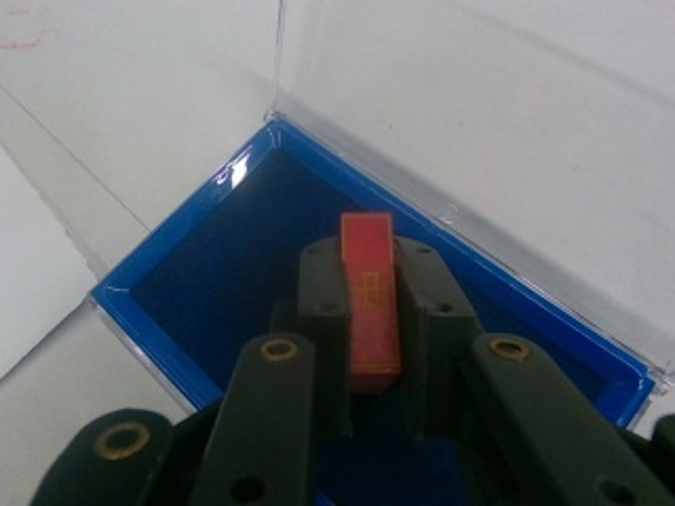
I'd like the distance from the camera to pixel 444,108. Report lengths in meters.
0.170 m
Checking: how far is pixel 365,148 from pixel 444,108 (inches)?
1.3 in
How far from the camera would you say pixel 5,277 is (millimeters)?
157 mm
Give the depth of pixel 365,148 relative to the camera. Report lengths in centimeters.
16.6 cm
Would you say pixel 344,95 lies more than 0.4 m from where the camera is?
no
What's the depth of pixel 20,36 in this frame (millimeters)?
208 mm
